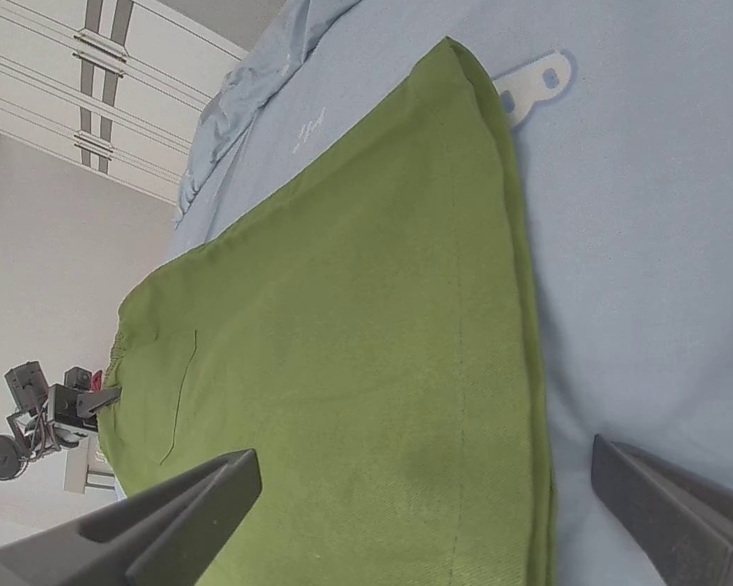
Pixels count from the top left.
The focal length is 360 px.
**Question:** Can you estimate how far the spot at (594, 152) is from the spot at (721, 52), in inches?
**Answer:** They're about 2.0 in apart.

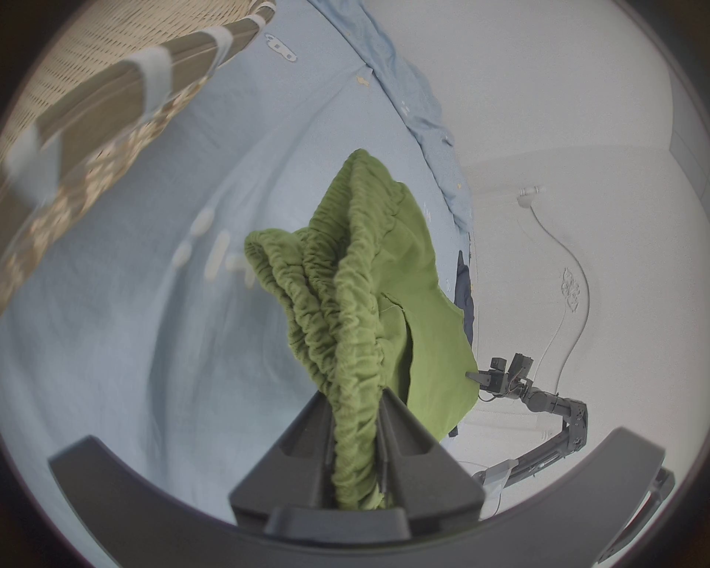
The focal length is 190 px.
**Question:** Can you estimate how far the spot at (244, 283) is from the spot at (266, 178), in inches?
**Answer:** They're about 2.9 in apart.

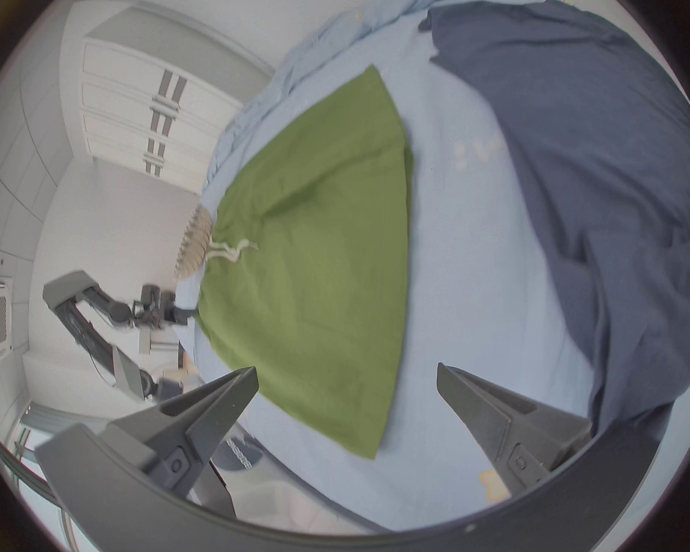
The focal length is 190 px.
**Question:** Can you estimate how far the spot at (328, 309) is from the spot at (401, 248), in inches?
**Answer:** They're about 3.5 in apart.

